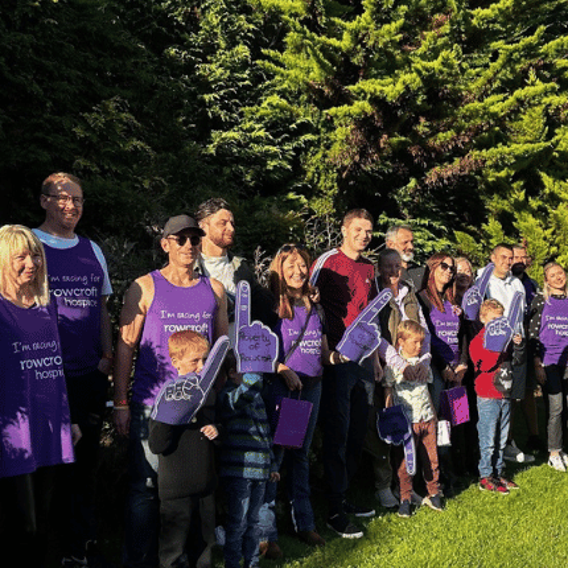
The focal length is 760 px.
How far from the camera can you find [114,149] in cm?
1035

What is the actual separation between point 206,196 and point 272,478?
6.70 meters

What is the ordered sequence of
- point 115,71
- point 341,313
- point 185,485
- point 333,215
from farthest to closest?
1. point 333,215
2. point 115,71
3. point 341,313
4. point 185,485

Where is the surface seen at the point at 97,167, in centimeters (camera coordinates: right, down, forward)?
(-241, -150, 1011)

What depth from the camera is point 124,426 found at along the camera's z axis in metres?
4.32

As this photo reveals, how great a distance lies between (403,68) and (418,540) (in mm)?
10628

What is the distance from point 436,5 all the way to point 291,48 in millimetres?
3066

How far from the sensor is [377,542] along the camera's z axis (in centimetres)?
531

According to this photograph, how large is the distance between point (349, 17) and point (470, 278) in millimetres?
8546

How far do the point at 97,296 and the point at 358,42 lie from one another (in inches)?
432

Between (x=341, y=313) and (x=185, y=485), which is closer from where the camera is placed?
(x=185, y=485)

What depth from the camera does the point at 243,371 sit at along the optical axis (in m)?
4.51

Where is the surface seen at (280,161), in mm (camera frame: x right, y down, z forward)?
(-48, -2251, 14272)

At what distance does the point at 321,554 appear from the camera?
199 inches

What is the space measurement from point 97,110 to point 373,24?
594 centimetres

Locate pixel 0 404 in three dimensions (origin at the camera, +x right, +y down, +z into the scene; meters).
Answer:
(-1.38, 0.60, 3.76)

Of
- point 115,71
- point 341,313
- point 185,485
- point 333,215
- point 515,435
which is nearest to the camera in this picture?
point 185,485

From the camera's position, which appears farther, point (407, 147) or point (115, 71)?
point (407, 147)

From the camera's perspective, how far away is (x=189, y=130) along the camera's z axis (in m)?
13.7

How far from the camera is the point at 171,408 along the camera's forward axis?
393 cm

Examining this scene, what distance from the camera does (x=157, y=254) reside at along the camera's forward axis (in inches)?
289

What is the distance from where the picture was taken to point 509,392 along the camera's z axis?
22.3ft

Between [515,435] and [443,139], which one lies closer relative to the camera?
[515,435]
